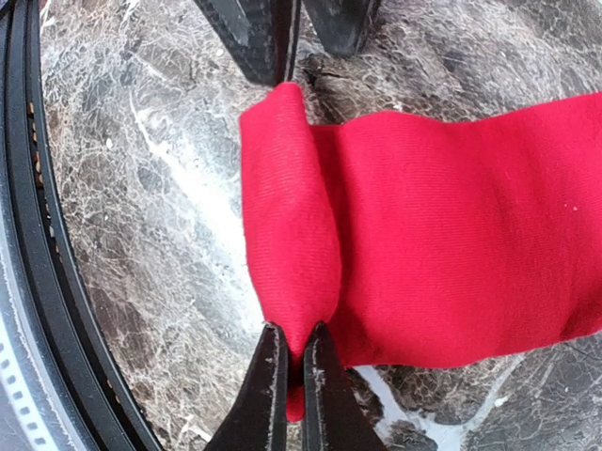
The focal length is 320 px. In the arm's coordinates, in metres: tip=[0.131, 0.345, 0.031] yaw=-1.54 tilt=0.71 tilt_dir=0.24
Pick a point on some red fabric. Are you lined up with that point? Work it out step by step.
Red fabric: at (442, 243)
Going straight down, the gripper lands at: (309, 322)
Gap right in the picture ≈ 0.041 m
Gap up in the picture ≈ 0.026 m
Picture right, in the arm's axes = (cos(yaw), sin(yaw)) = (cos(-1.54), sin(-1.54)) = (0.031, -1.000)
Picture up, in the arm's axes = (-sin(yaw), cos(yaw)) = (1.000, 0.031)
Move = gap right × picture right + gap up × picture up = 0.041 × (0.031, -1.000) + 0.026 × (1.000, 0.031) = (0.027, -0.040) m
New position = tip + move = (0.131, 0.345) + (0.027, -0.040) = (0.158, 0.305) m
Distance to move = √(0.027² + (-0.040)²) = 0.048 m
Lined up (within 0.02 m)? 0.048 ≥ 0.02, so no
